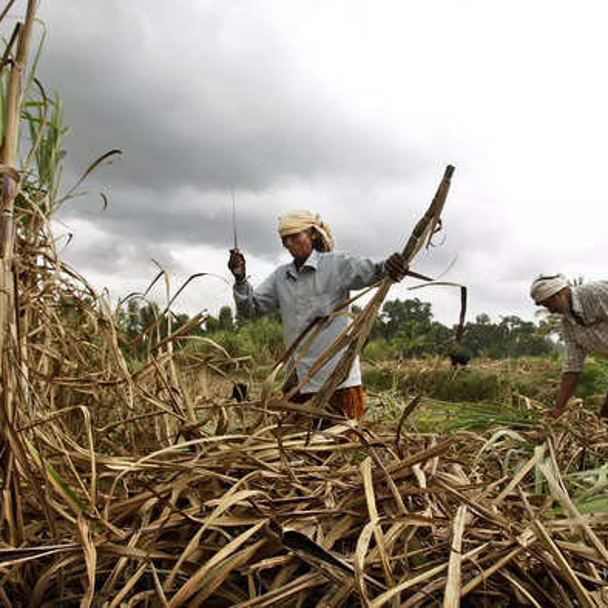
Work out how far the point at x=27, y=474 is from the camera's viewpoint. [centimeters] No need to be exact. Spell it out.
Answer: two hundred fifty-four centimetres
More than 500 centimetres between the camera and the sugarcane stalk seen at x=378, y=298?
Answer: no
From the sugarcane stalk seen at x=378, y=298, how far is the point at x=27, y=474 (centimeters)? No need to be exact. Spell it out.
Answer: one hundred sixty-seven centimetres
